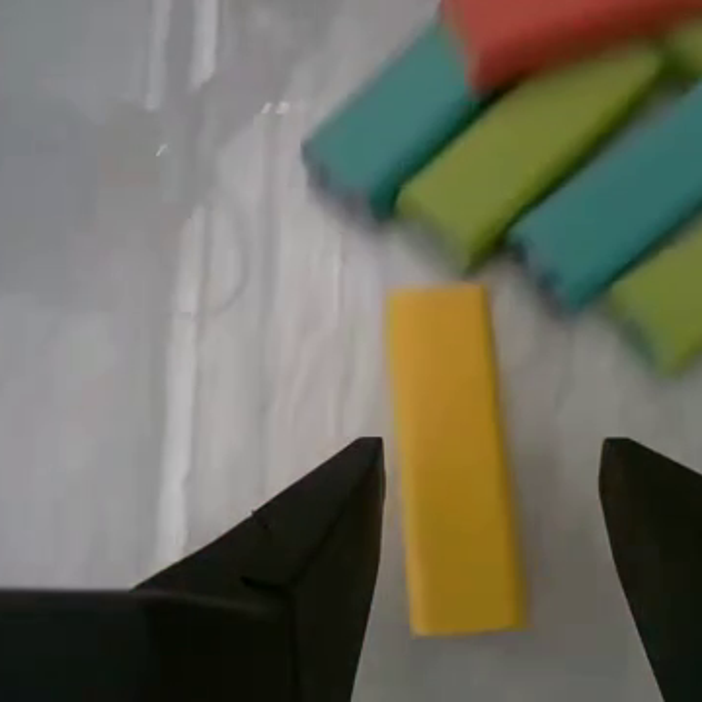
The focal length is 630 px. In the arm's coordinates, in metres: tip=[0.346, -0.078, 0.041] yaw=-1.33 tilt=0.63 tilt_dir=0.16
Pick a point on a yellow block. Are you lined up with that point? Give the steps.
Yellow block: at (453, 459)
Where the gripper would land if lowered straight down: (457, 478)
Gap right in the image ≈ -0.001 m
Gap up in the image ≈ 0.004 m
Image right, in the arm's axes = (cos(yaw), sin(yaw)) = (cos(-1.33), sin(-1.33)) = (0.238, -0.971)
Image up, in the arm's axes = (-sin(yaw), cos(yaw)) = (0.971, 0.238)
Move = gap right × image right + gap up × image up = -0.001 × (0.238, -0.971) + 0.004 × (0.971, 0.238) = (0.004, 0.002) m
Goal = tip + move = (0.346, -0.078) + (0.004, 0.002) = (0.350, -0.076) m
Distance to move = √(0.004² + 0.002²) = 0.004 m
Lined up (within 0.02 m)? 0.004 < 0.02, so yes
